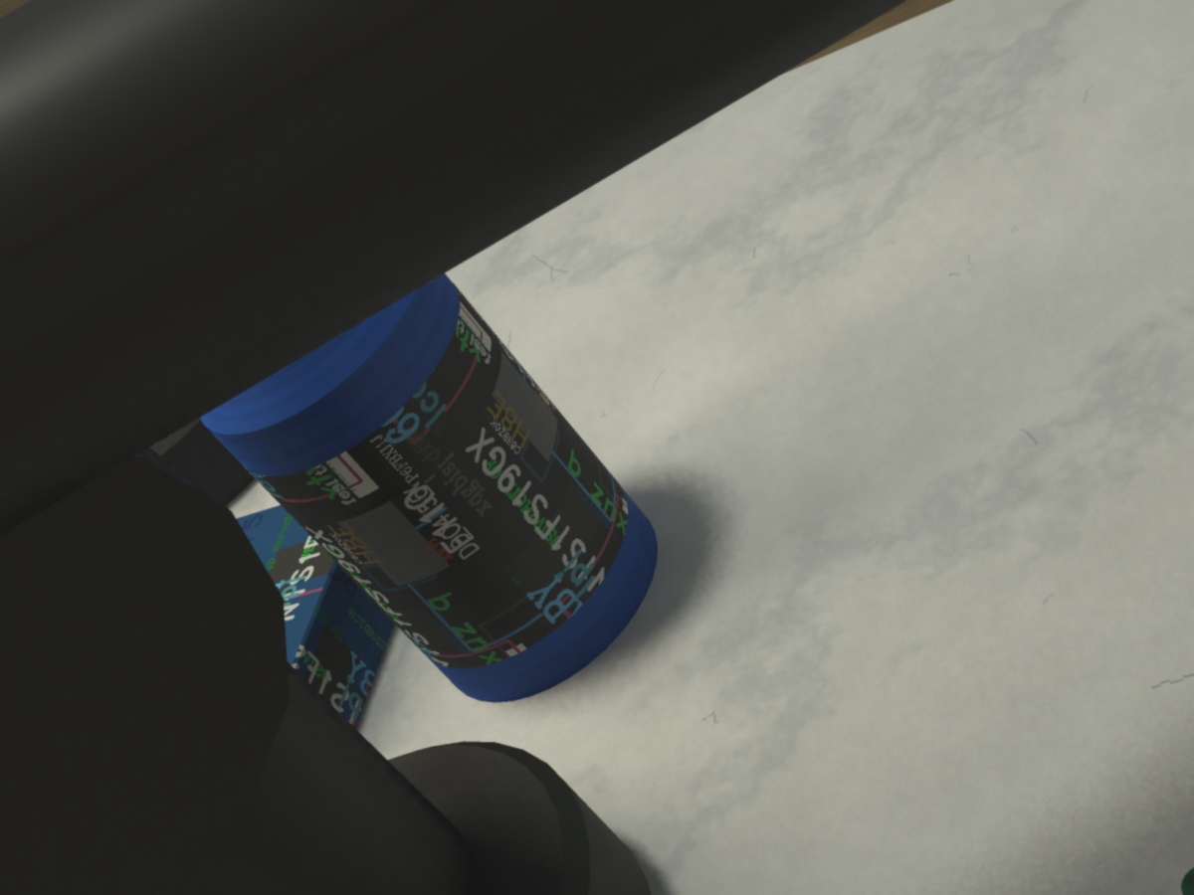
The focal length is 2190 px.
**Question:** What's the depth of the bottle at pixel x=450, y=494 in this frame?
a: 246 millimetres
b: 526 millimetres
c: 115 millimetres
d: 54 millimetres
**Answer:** b: 526 millimetres

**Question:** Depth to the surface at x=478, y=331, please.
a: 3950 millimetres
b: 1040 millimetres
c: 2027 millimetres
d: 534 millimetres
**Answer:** d: 534 millimetres

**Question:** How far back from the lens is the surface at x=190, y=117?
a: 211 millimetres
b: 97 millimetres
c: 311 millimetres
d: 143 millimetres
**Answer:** c: 311 millimetres

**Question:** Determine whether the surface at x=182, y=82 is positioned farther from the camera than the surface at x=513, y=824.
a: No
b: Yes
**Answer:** a: No

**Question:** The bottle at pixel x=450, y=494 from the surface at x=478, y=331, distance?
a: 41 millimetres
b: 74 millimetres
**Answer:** a: 41 millimetres

